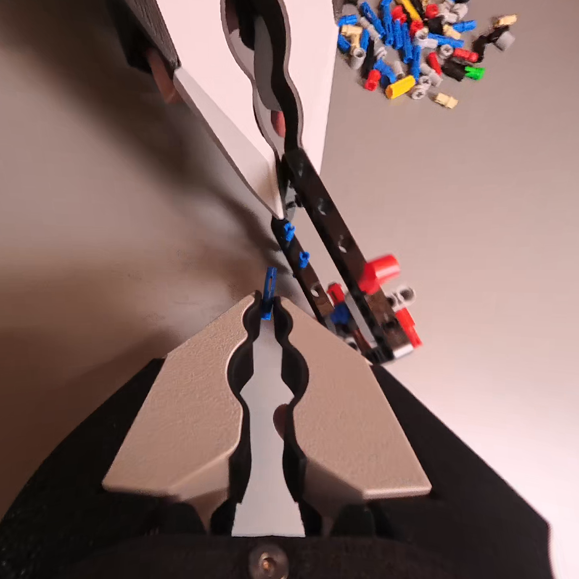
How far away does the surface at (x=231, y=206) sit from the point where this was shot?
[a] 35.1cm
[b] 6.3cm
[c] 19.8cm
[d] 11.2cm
[c]
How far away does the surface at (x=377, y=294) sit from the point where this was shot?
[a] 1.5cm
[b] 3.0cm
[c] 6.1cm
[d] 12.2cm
[d]
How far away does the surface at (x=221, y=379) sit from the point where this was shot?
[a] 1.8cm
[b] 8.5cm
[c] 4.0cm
[b]
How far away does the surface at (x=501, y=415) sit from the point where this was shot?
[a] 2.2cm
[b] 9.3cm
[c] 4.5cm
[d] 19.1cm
[d]
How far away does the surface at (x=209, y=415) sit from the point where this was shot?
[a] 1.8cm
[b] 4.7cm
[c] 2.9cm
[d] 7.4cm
[d]
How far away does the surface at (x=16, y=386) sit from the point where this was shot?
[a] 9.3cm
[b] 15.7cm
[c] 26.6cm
[b]
